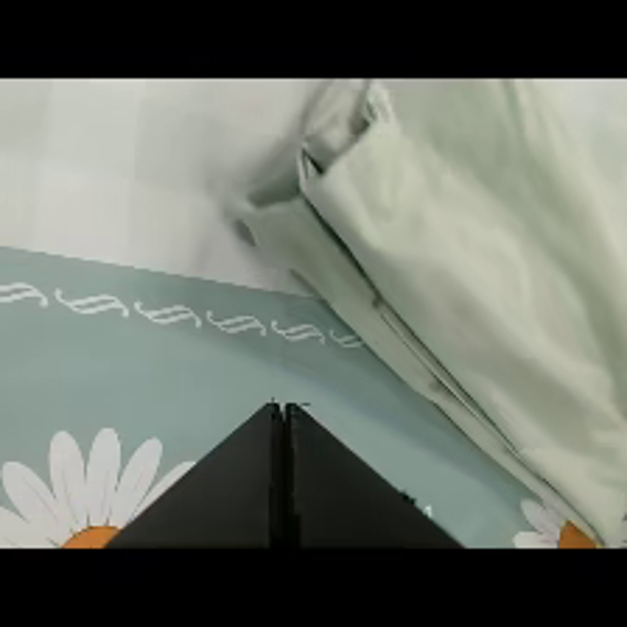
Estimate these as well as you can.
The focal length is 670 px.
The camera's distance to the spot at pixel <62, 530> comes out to 10.9in.
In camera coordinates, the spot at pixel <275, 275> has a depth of 13.2in.
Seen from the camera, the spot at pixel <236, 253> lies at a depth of 12.8in.
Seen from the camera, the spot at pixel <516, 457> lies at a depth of 15.9in.
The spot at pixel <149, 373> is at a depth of 11.8in.
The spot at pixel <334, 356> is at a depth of 13.8in.
